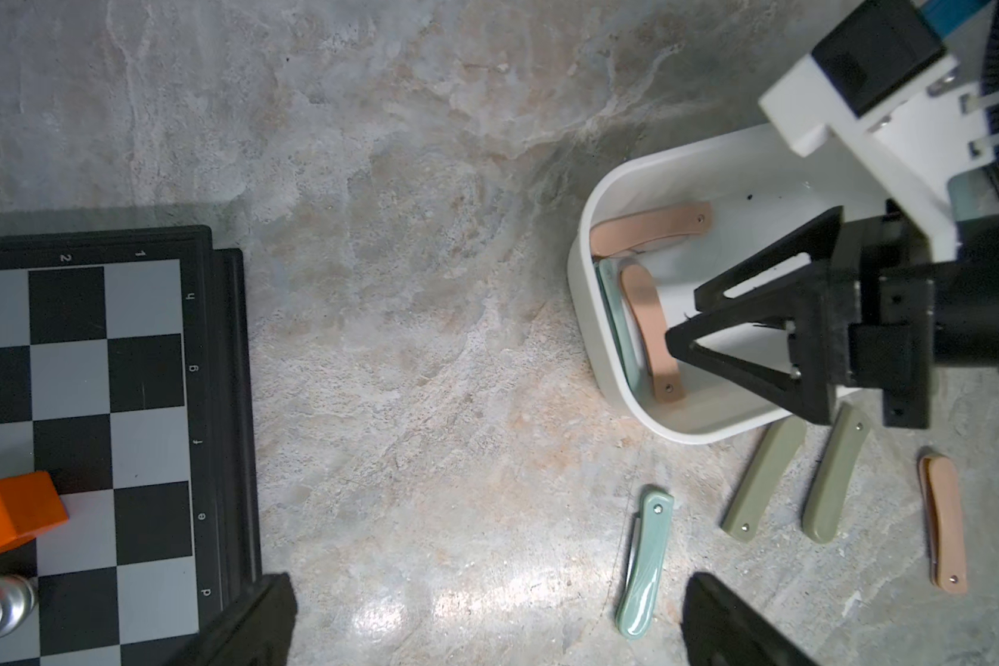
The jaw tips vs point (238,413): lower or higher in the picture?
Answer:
lower
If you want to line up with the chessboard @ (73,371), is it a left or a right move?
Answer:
left
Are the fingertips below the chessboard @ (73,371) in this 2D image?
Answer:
yes
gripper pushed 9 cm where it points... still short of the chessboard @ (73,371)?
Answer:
yes
